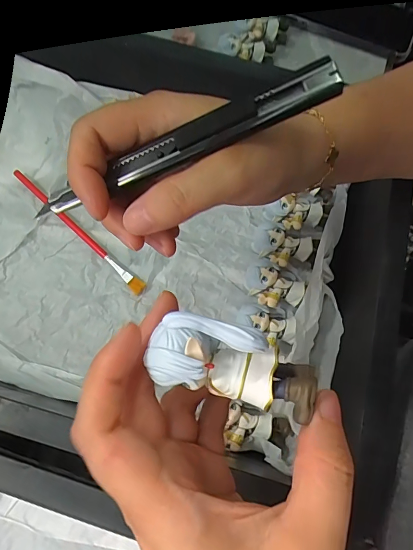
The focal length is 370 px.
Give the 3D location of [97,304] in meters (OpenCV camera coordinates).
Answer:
(-0.093, 0.025, 0.318)

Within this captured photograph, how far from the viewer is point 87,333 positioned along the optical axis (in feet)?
1.011

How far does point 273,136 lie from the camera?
0.157 meters

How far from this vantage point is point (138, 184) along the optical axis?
16.4cm

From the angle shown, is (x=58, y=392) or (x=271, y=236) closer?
(x=58, y=392)

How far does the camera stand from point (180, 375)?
0.129 metres

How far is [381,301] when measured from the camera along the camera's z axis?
0.802 ft

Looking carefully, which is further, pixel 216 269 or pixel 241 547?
pixel 216 269

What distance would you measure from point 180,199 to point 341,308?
0.190 m

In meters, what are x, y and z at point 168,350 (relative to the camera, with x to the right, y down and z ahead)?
(-0.013, 0.026, 0.130)

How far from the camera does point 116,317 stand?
1.028 feet

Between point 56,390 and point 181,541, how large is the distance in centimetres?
19.2

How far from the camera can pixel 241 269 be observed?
0.337 meters

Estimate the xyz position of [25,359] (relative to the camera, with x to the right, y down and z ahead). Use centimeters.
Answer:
(-14.3, 6.7, 29.5)

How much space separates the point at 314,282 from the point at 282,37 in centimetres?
30.0

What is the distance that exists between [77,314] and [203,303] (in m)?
0.107

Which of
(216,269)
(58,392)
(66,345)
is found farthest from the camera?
(216,269)

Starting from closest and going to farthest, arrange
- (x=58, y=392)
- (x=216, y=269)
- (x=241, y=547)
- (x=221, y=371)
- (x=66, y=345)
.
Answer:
1. (x=241, y=547)
2. (x=221, y=371)
3. (x=58, y=392)
4. (x=66, y=345)
5. (x=216, y=269)

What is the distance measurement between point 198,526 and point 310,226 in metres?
0.280

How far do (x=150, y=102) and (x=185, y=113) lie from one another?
15 mm

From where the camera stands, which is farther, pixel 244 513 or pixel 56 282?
pixel 56 282

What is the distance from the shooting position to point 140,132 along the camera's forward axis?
0.528 ft

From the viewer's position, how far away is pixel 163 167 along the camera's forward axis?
6.25 inches
